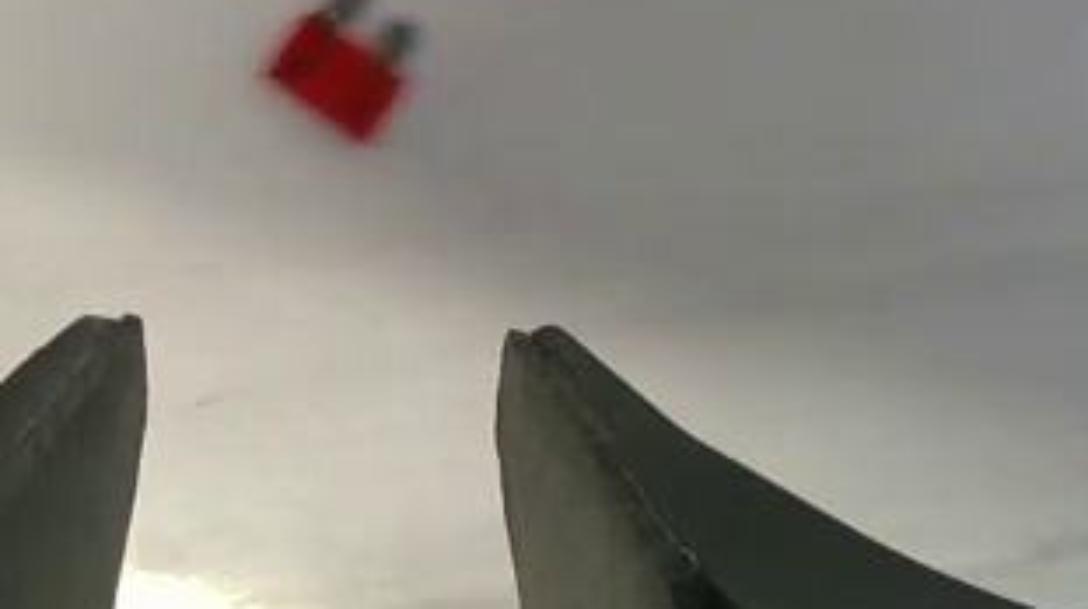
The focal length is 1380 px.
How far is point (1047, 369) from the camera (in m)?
0.221
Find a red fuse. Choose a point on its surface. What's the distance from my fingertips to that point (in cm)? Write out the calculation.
Where the fingertips would meet: at (293, 354), depth: about 14.9 cm
Red fuse: at (348, 75), depth: about 20.1 cm
Forward = object depth - fingertip depth = 20.1 - 14.9 = 5.2 cm
Right of the fingertips: about 0.6 cm
Down from the fingertips: about -3.4 cm
Distance = sqrt(forward^2 + right^2 + down^2) = sqrt(5.2^2 + 0.6^2 + (-3.4)^2) = 6.2 cm
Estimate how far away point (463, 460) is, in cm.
21.5
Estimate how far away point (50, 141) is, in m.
0.201
